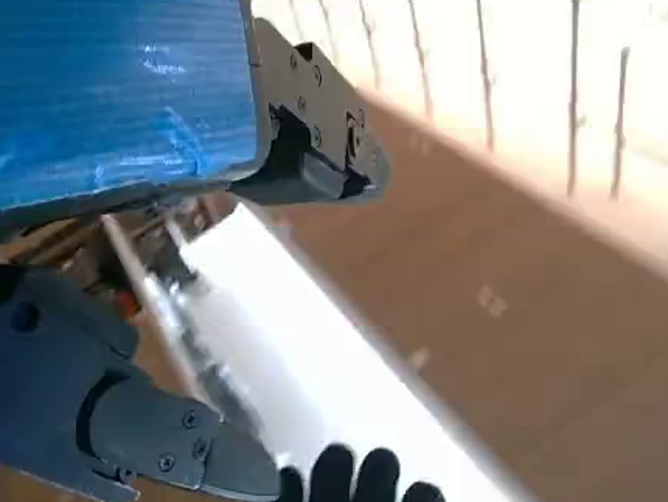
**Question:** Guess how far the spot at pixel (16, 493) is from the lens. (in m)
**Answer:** 2.02

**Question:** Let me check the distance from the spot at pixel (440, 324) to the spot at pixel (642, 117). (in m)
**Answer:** 1.33

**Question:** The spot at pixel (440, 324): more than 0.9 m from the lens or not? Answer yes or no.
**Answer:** Yes

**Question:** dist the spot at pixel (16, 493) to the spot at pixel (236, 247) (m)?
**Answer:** 1.61

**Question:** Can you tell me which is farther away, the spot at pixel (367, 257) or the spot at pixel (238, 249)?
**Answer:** spot at pixel (238, 249)

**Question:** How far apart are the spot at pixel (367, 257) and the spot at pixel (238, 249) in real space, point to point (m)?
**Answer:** 0.97

